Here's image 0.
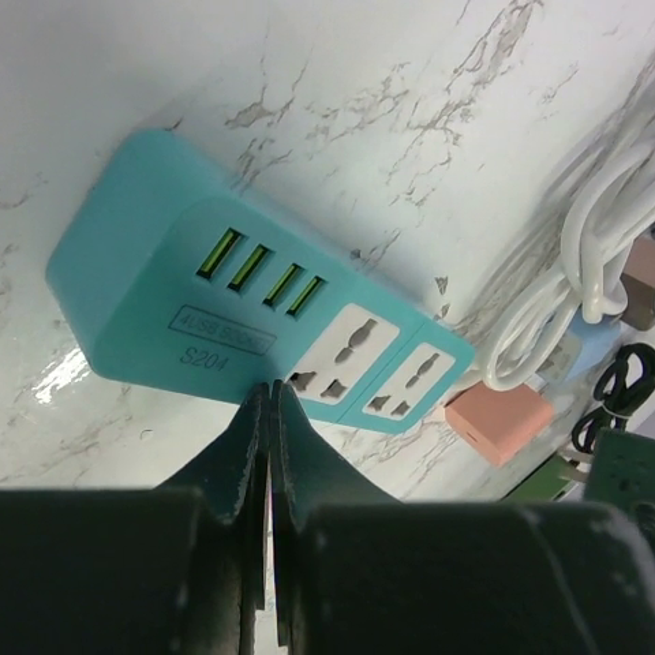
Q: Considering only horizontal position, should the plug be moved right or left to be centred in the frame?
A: left
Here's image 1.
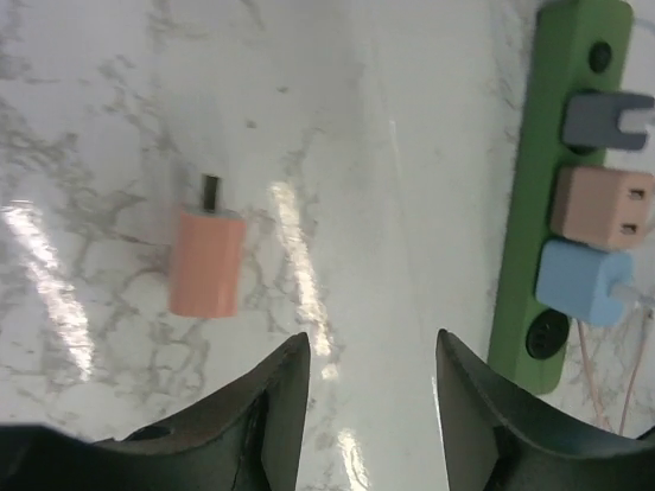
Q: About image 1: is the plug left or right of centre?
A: right
